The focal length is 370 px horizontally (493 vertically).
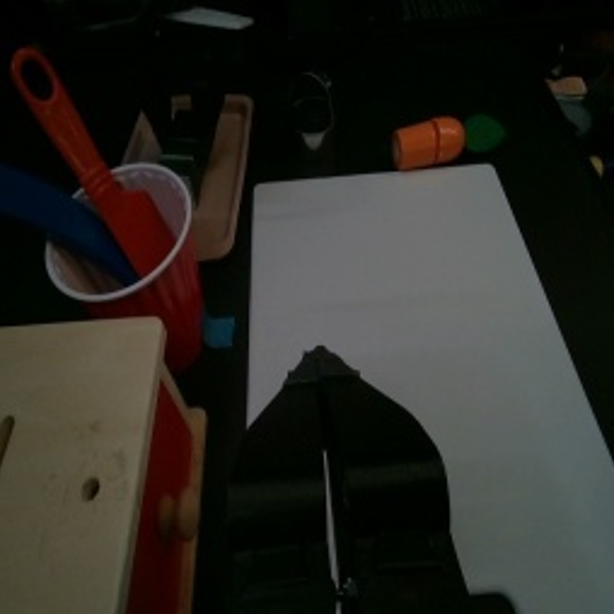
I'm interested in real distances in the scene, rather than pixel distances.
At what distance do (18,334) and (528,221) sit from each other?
40.7 cm

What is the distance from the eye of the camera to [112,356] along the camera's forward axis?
0.197 m

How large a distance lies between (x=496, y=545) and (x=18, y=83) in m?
0.354

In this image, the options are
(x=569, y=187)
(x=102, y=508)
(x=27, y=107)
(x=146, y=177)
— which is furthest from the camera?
(x=27, y=107)

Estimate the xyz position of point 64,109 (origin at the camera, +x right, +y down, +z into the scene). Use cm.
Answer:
(-15.2, -9.3, 23.2)

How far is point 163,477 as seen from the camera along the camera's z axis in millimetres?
209

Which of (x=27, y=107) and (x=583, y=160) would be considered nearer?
(x=583, y=160)

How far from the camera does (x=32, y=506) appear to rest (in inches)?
6.46

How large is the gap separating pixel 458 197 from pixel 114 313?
31.9 cm

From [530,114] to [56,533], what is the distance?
0.523 metres

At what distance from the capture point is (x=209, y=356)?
30.4cm

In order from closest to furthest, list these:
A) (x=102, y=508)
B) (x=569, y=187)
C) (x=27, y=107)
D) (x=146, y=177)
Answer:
1. (x=102, y=508)
2. (x=146, y=177)
3. (x=569, y=187)
4. (x=27, y=107)

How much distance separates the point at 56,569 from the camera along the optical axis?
0.153 meters

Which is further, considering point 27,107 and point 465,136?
point 27,107

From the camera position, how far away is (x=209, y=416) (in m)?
0.279

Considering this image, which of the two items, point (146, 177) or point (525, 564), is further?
point (146, 177)

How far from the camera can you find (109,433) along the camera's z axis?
0.583 ft

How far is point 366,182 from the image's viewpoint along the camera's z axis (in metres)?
0.394

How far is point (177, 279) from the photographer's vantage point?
0.241m

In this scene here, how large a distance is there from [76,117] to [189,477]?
19.1cm

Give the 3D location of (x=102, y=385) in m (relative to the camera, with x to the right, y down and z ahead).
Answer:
(-0.104, 0.030, 0.189)

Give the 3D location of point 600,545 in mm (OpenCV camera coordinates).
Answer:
(178, 108, 223)

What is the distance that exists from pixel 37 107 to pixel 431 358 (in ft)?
0.965
